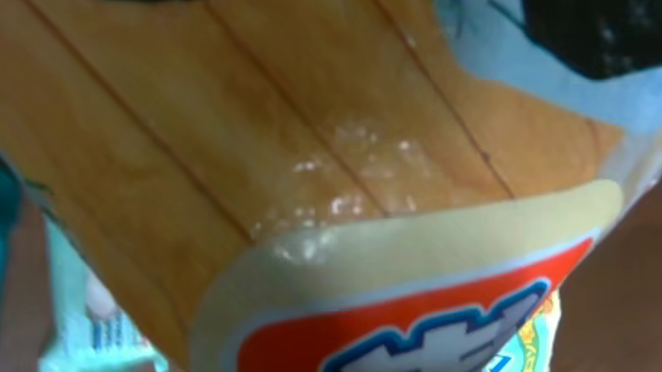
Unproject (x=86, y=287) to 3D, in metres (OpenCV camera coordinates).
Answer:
(-0.159, 0.066, 0.305)

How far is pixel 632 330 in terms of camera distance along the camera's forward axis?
1.715ft

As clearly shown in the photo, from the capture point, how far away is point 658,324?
53.0 cm

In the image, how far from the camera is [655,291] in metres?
0.54

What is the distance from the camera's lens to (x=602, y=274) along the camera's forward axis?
53.4 cm

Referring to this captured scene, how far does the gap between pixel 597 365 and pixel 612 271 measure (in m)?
0.11

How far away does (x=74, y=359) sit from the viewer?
0.963 ft

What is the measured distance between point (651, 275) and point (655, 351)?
86 millimetres

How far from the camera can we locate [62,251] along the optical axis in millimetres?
310

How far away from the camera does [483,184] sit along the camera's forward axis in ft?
0.19

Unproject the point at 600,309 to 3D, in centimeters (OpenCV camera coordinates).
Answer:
(31.0, 14.1, 52.4)

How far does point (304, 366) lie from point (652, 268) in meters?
0.62

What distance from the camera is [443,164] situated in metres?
0.06

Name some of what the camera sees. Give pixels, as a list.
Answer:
- snack bag [311,158]

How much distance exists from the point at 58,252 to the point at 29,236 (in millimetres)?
27
